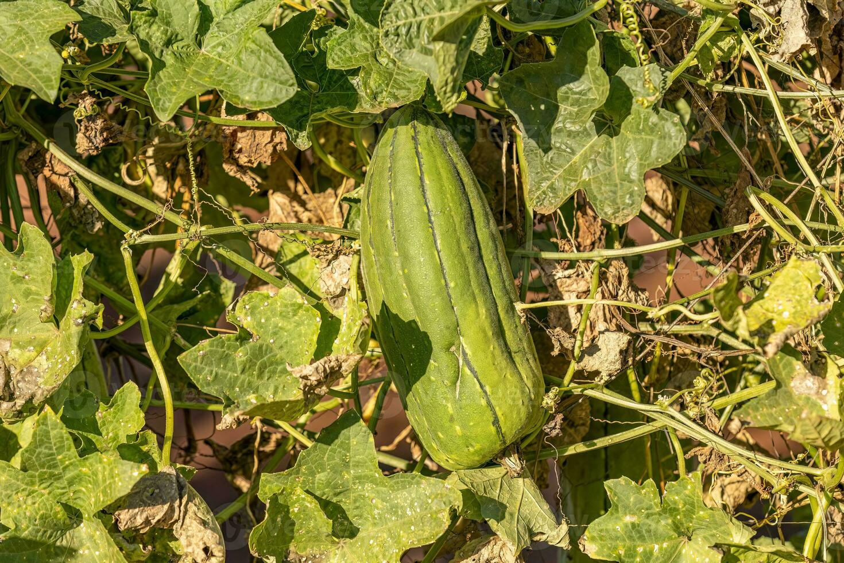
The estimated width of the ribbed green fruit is 109 millimetres.
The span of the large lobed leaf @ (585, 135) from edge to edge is 131 millimetres.
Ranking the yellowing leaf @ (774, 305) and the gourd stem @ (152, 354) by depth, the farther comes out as the gourd stem.
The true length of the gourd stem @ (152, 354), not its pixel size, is 179 millimetres.
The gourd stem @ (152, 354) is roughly 8 millimetres across.
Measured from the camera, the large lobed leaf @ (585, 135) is 841 millimetres away.
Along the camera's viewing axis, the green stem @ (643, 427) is 883 millimetres out.
